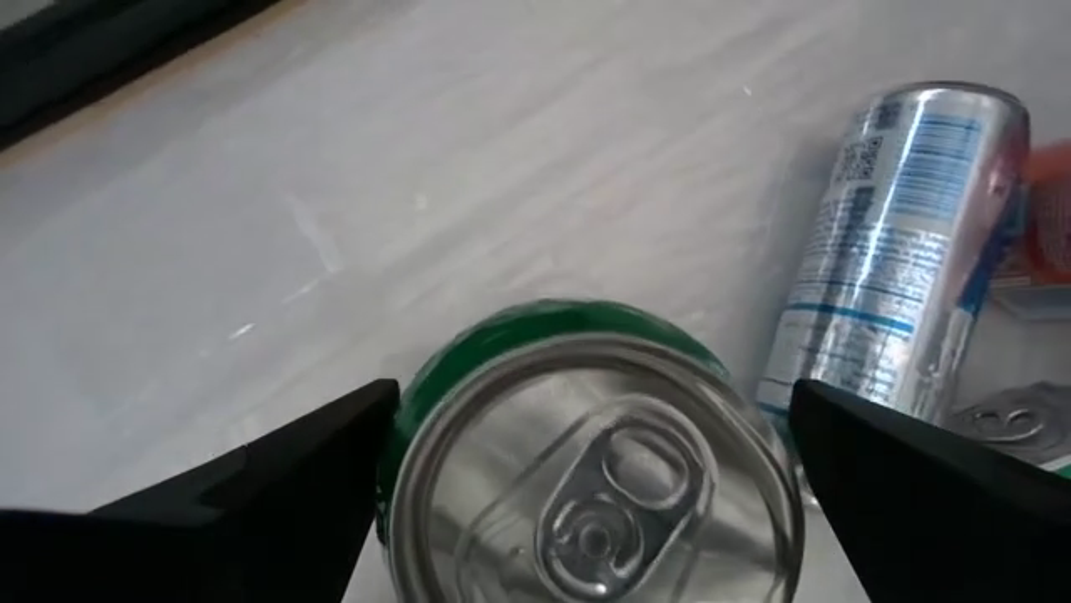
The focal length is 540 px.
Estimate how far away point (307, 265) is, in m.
0.181
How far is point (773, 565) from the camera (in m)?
0.086
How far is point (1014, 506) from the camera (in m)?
0.060
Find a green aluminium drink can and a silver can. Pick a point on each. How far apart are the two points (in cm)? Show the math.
Green aluminium drink can: at (589, 483), depth ≈ 8.6 cm
Silver can: at (901, 253), depth ≈ 15.2 cm
Offset in the image plane ≈ 10.4 cm
Depth offset = 15.2 − 8.6 = 6.6 cm
Total distance = √(offset in the image plane² + depth offset²) = √(10.4² + 6.6²) = 12.3 cm
